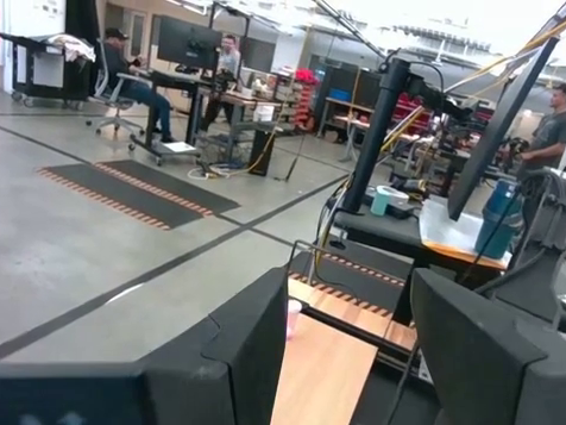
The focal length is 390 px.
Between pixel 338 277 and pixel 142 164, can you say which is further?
pixel 142 164

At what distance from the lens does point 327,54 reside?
17.132ft

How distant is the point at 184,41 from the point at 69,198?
1763mm

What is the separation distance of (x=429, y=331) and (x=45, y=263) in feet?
8.171

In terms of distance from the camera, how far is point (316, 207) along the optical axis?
3924 millimetres

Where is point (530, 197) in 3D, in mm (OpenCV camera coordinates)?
(334, -21, 490)

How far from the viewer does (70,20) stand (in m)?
4.840

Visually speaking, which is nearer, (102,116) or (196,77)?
(196,77)

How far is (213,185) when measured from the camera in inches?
152.73

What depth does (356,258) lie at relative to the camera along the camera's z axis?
2.829 m

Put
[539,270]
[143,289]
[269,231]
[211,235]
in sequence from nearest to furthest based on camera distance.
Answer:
[539,270]
[143,289]
[211,235]
[269,231]

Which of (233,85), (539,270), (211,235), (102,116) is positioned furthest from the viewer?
(102,116)

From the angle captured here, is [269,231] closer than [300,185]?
Yes

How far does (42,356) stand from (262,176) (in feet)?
10.324

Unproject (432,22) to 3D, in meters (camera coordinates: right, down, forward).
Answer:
(1.872, -2.389, 4.681)

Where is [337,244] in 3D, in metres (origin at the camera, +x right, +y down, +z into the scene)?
(0.150, 0.088, 1.054)

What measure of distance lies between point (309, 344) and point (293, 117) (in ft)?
16.333

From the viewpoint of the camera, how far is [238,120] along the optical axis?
4485 millimetres

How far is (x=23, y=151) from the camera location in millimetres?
3629

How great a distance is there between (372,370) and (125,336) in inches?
57.34

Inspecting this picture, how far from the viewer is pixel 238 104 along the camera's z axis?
433.7 centimetres

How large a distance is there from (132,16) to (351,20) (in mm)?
2807

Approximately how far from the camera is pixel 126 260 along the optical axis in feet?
7.806
